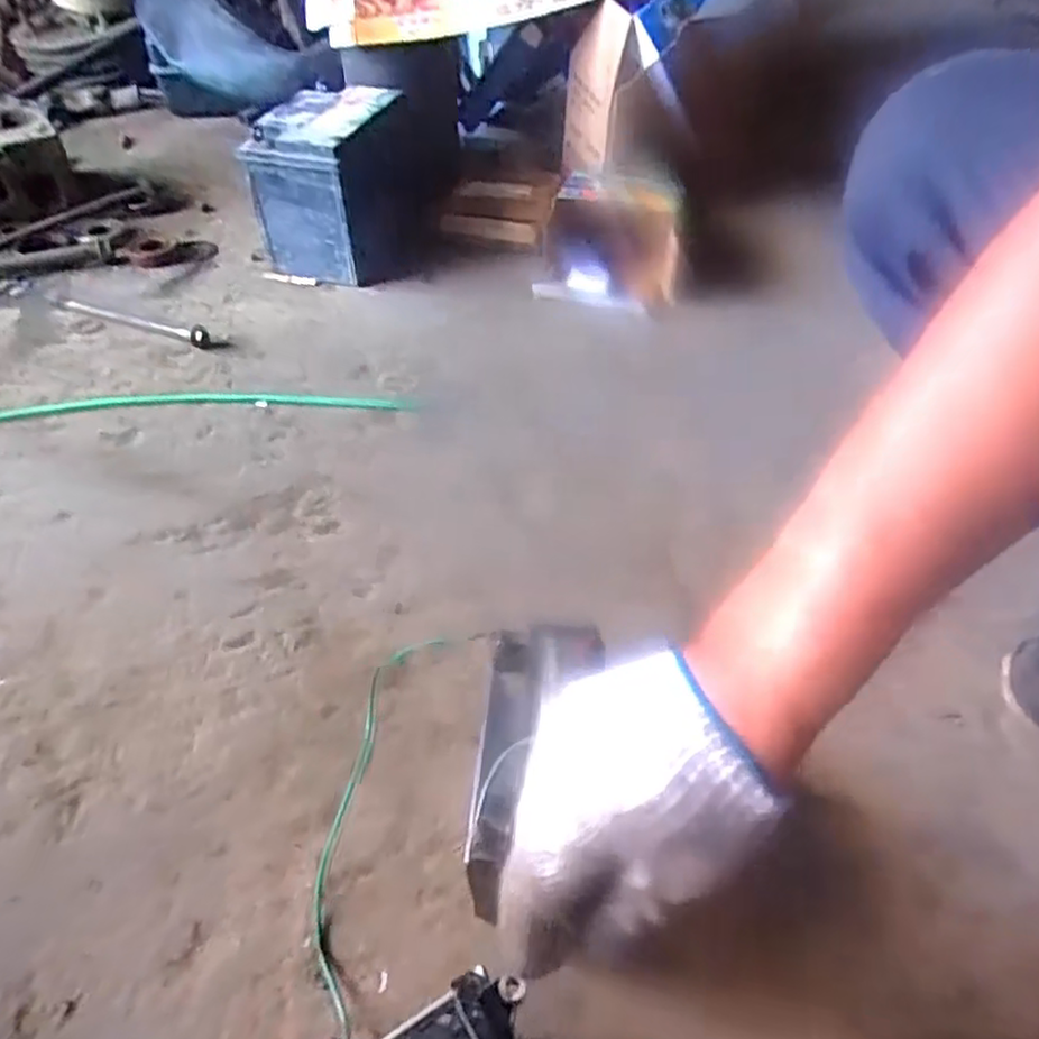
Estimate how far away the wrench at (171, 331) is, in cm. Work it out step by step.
Opposite edges: (49, 298), (211, 343)
Real span across the view ~ 18.3 cm
Span in pixels = sqrt((211 - 49)**2 + (343 - 298)**2) = 168 px
Focal length ~ 780 px
Distance = focal length * real span / span in pixels = 780 * 18.3 / 168 = 85.0 cm
